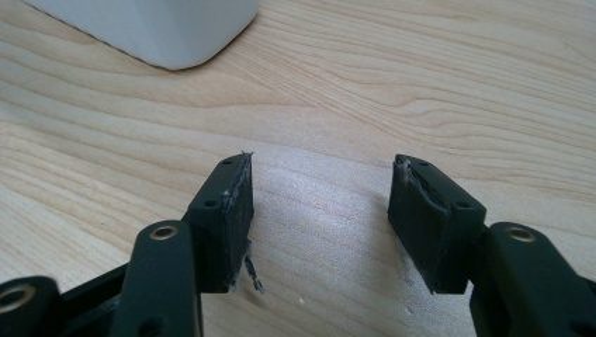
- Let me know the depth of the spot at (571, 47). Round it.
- 0.15 metres
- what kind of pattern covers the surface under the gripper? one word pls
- Woodgrain
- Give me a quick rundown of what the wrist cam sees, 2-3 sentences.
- Two black gripper fingers reach in from the bottom corners over a light wood-look surface. A smooth white or pale grey object with a rounded corner is partly visible at the top left. There is nothing between the fingertips apart from some frayed material on the left one.
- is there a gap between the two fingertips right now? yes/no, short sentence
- Yes, the two fingertips are apart with the surface visible between them.
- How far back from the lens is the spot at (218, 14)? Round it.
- 0.13 metres
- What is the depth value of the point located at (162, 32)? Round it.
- 0.12 metres
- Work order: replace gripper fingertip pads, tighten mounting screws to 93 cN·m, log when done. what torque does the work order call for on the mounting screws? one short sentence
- The work order calls for 93 cN·m.
